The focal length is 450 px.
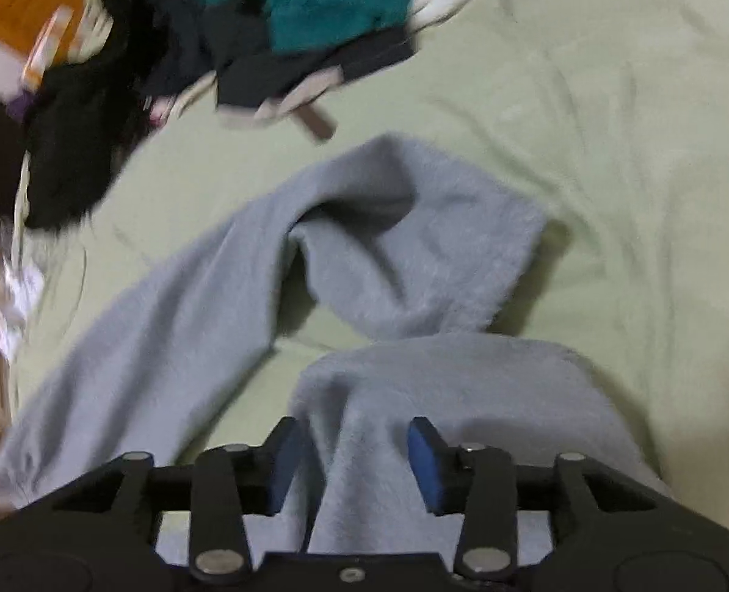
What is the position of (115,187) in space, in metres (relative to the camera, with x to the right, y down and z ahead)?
(-0.391, -0.176, 0.631)

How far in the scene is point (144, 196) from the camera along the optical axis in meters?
0.566

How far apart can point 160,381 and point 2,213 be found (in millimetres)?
2179

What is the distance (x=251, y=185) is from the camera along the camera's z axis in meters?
0.449

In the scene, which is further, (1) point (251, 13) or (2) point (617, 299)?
(1) point (251, 13)

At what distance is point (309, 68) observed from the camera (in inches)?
17.15

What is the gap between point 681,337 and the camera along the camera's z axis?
226 mm

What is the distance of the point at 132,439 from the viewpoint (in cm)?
42.4

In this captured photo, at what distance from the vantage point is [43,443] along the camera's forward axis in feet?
1.629

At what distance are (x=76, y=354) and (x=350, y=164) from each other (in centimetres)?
42.4

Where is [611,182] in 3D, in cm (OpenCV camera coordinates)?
(16.6, -7.8, 27.0)

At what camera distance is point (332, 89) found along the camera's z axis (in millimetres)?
431

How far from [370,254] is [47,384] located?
0.506 meters

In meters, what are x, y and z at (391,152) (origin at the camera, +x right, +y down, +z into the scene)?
(0.019, -0.100, 0.309)

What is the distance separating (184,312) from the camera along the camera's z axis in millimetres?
414

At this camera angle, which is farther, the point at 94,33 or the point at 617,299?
the point at 94,33

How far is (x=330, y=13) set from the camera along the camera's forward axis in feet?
1.329

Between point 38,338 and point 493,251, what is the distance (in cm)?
75.5

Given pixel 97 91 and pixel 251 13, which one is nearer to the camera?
pixel 251 13

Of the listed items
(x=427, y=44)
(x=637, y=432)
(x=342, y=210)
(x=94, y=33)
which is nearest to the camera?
(x=637, y=432)

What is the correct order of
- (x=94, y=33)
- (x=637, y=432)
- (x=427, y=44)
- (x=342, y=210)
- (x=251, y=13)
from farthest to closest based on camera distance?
1. (x=94, y=33)
2. (x=251, y=13)
3. (x=427, y=44)
4. (x=342, y=210)
5. (x=637, y=432)

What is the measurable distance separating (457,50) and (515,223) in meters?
0.204

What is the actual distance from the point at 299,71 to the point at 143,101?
1.091ft
